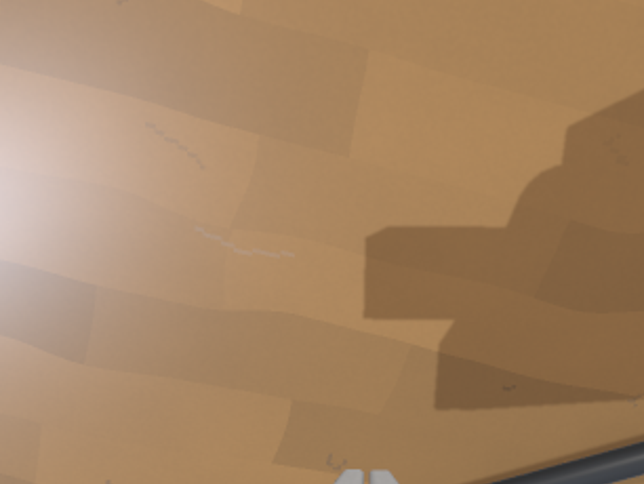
From where the picture was taken, the spot at pixel (5, 3) is about ten centimetres away.
The depth of the spot at pixel (499, 179) is ten centimetres.
The 3D distance between the spot at pixel (47, 341) and the spot at pixel (499, 179) comes to eight centimetres.
Seen from the camera, the spot at pixel (266, 415) lies at a depth of twelve centimetres.
